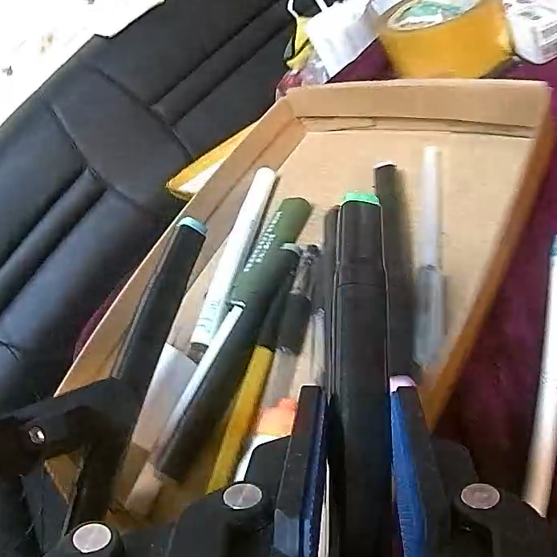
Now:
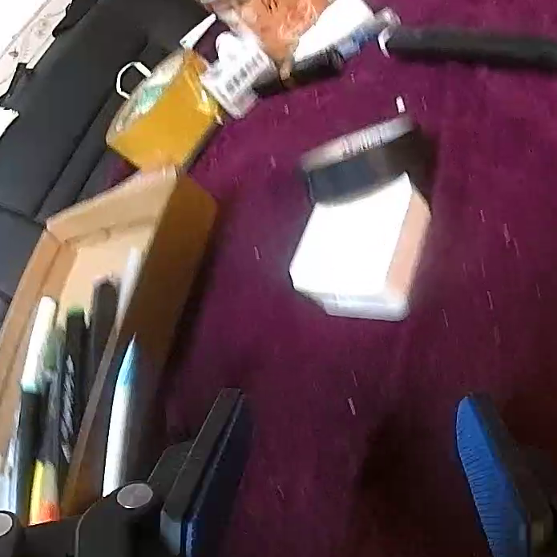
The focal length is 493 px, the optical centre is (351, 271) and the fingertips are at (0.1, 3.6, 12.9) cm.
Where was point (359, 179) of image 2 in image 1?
out of view
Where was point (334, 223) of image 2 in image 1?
out of view
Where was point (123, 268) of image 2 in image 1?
[417, 161]
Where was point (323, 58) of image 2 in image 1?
out of view
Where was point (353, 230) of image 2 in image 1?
out of view
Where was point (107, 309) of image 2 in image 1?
[404, 197]
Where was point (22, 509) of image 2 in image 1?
[214, 399]
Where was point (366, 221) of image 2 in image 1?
out of view
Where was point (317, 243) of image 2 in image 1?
out of view
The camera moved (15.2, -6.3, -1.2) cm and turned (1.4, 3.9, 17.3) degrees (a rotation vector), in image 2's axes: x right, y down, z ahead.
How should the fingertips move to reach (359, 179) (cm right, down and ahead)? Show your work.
Same point in image 1: out of view, so can't triangulate
Depth ≈ 19.4 cm
Right of the camera = (x - centre x) × depth / focal length = (359 - 351) × 19.4 / 493 = 0.3 cm
Down from the camera = (y - centre y) × depth / focal length = (179 - 271) × 19.4 / 493 = -3.6 cm
Offset = (right, down, depth) - fingertips = (0.3, -3.6, 19.4) - (0.1, 3.6, 12.9) = (0.2, -7.2, 6.5) cm
Is that point where the fingertips would close? no
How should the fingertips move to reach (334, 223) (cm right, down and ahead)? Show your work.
Same point in image 1: out of view, so can't triangulate
Depth ≈ 20.1 cm
Right of the camera = (x - centre x) × depth / focal length = (334 - 351) × 20.1 / 493 = -0.7 cm
Down from the camera = (y - centre y) × depth / focal length = (223 - 271) × 20.1 / 493 = -2.0 cm
Offset = (right, down, depth) - fingertips = (-0.7, -2.0, 20.1) - (0.1, 3.6, 12.9) = (-0.8, -5.6, 7.2) cm
Is that point where the fingertips would close? no
